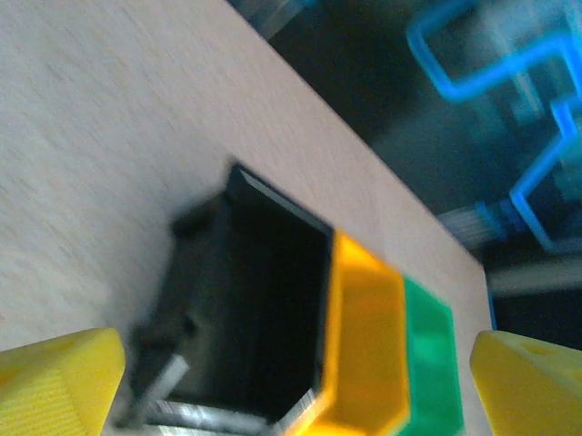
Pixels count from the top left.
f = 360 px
Q1. What's the distance to the point at x=473, y=186 from the camera position (m)?
A1. 0.642 meters

Q2. The point at x=476, y=214 closer than the point at x=523, y=399?
A2. no

Q3. Which lies at the greater depth: the point at x=302, y=228 or the point at x=394, y=37?
A3. the point at x=394, y=37

